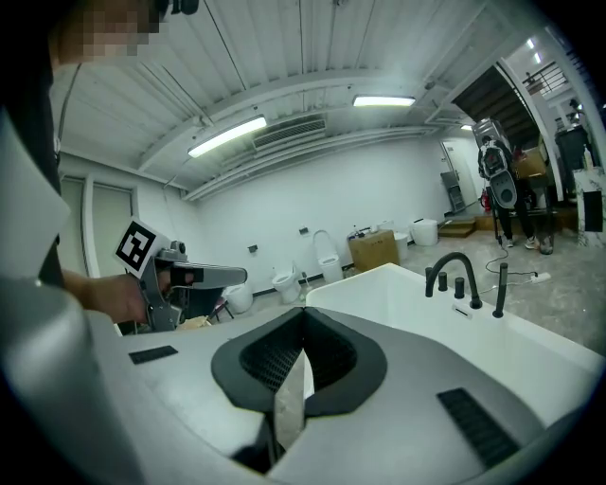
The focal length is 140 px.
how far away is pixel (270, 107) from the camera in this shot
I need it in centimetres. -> about 167.4 centimetres
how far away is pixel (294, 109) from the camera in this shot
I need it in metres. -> about 1.841 metres
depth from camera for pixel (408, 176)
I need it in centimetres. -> about 286.9 centimetres
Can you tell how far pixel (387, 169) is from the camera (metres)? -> about 2.891 metres
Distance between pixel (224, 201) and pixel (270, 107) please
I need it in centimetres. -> about 221.7 centimetres
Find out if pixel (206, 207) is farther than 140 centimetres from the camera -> yes
